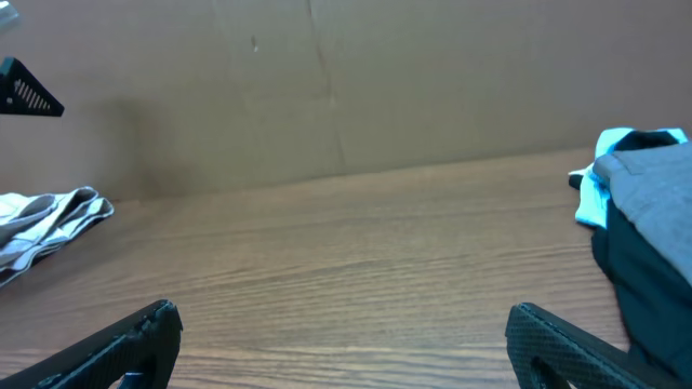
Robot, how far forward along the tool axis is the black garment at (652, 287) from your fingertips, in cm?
14.9
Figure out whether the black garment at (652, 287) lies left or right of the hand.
right
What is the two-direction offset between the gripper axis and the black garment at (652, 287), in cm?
right by 24.4, down by 11.1
